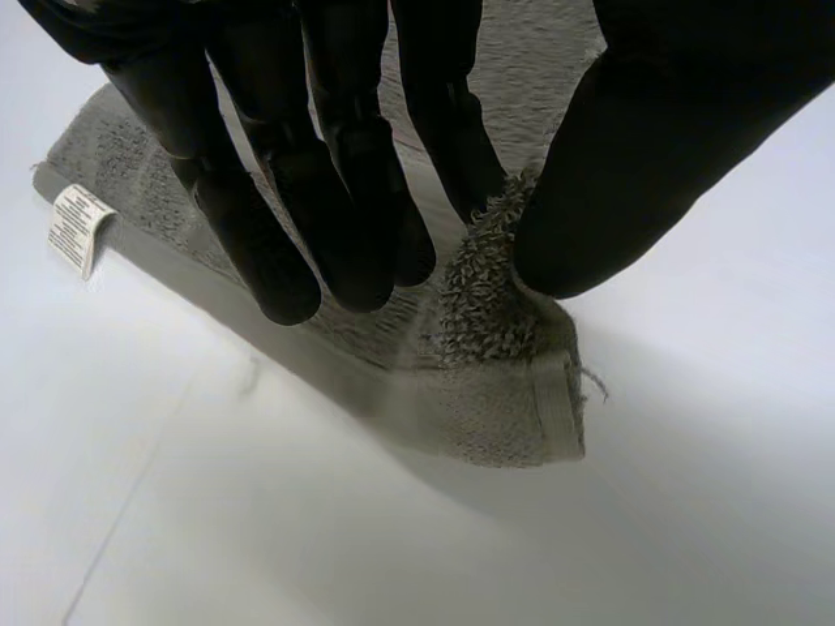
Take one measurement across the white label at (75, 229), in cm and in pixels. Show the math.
Real size ~ 4.0 cm
Endpoints: (65, 258), (90, 194)
Apparent size = sqrt((90 - 65)**2 + (258 - 194)**2) = 69 px
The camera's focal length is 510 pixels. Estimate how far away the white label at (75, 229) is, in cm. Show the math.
Distance from the camera = focal length * real size / apparent size = 510 * 4.0 / 69 = 29.6 cm
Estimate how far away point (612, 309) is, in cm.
17.9
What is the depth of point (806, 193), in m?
0.17
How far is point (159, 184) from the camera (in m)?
0.28
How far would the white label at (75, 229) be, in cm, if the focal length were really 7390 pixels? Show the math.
Distance from the camera = focal length * real size / apparent size = 7390 * 4.0 / 69 = 428.4 cm
